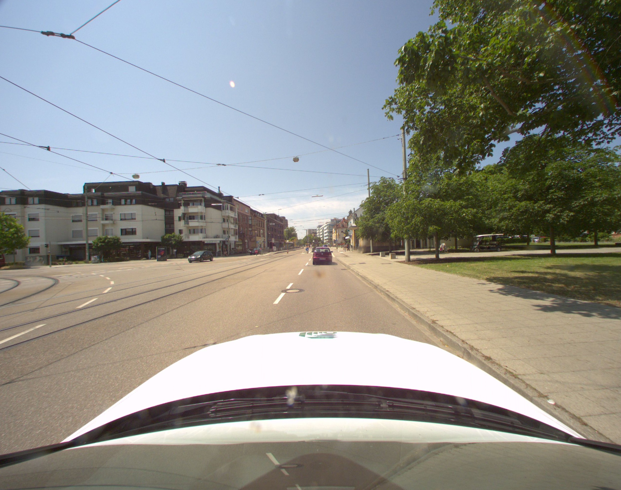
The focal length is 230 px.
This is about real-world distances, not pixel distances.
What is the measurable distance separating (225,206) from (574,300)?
55646mm

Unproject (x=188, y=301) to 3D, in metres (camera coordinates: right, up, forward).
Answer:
(-3.85, -1.74, 7.07)

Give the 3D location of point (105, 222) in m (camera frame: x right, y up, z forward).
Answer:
(-37.73, 3.83, 41.86)

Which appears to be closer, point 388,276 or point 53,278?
point 388,276

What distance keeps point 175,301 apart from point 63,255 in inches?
2125

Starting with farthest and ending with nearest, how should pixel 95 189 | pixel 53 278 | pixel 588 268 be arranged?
pixel 95 189
pixel 53 278
pixel 588 268

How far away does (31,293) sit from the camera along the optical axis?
9.80 metres

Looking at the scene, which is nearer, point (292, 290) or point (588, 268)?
point (292, 290)

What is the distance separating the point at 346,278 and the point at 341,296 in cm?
397

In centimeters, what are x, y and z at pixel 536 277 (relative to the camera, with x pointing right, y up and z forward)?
(749, -112, 784)

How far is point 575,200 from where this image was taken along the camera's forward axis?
14.4m

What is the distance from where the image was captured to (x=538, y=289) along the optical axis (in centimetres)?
601

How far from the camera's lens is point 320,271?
14.0 meters

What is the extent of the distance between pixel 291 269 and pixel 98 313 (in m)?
10.2

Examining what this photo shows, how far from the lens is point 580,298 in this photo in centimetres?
482

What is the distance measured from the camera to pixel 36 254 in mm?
39378

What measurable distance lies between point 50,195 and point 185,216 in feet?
68.1

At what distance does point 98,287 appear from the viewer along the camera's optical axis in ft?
35.5

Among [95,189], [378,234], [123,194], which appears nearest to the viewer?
[378,234]

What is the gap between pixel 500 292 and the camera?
5.89 meters

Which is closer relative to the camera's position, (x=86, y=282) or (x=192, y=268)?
(x=86, y=282)

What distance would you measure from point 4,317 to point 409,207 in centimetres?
1769

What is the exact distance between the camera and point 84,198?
35.6m
